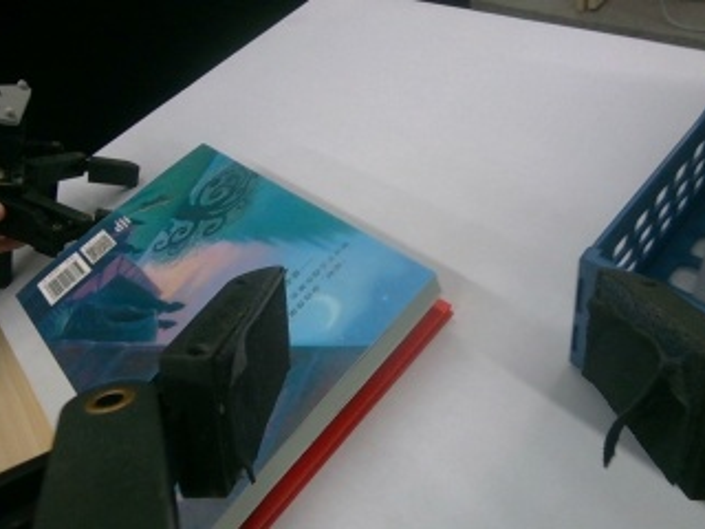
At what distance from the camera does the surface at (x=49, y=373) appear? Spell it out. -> fourteen inches
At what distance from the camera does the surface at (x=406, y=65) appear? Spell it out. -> eighteen inches
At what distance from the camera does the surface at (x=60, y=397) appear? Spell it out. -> thirteen inches
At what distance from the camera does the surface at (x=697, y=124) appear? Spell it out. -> seven inches
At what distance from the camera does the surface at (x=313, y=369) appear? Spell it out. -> nine inches
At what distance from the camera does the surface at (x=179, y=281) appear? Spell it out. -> twelve inches
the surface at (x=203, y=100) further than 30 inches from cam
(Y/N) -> N
